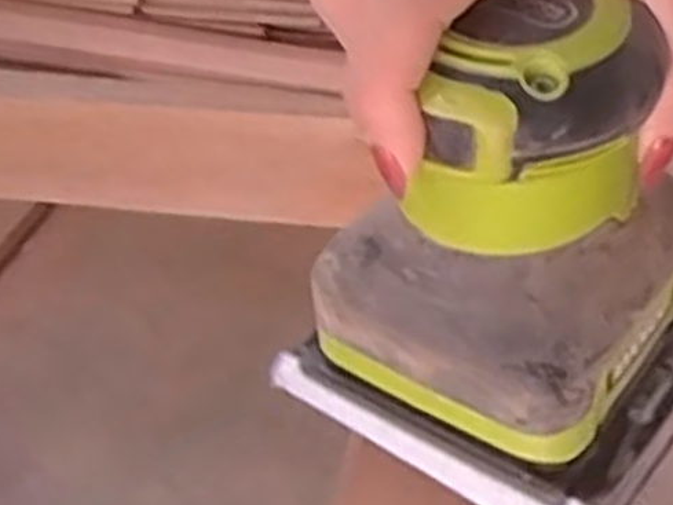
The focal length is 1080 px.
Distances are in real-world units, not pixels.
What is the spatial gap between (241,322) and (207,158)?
67.3 cm

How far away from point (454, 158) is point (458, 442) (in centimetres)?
9.0

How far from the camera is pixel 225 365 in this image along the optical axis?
1.199m

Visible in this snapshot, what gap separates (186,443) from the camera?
116.0 centimetres

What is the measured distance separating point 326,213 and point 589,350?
0.967 ft

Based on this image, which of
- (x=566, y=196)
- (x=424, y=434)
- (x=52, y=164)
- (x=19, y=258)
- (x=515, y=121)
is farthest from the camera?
(x=19, y=258)

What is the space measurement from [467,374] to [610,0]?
99 mm

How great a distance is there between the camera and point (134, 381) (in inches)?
47.88

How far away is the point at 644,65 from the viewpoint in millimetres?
246

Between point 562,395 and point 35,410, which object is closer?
point 562,395

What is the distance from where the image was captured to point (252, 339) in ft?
3.921

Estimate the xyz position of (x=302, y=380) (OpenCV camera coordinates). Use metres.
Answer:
(-0.010, 0.038, 0.329)

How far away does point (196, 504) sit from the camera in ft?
3.577

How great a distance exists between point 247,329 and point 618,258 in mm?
947

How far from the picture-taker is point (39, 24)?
60.42 inches

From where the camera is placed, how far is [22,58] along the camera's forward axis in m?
1.520

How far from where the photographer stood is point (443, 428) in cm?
29.9

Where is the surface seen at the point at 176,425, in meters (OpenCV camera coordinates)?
(-0.169, 0.185, 1.175)

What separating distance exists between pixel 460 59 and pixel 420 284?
63 mm

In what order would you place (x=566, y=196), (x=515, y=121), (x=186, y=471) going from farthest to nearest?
1. (x=186, y=471)
2. (x=566, y=196)
3. (x=515, y=121)

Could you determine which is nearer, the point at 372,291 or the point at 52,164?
the point at 372,291

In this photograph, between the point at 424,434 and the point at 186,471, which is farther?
the point at 186,471

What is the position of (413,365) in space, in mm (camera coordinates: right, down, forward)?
(21, 30, 287)
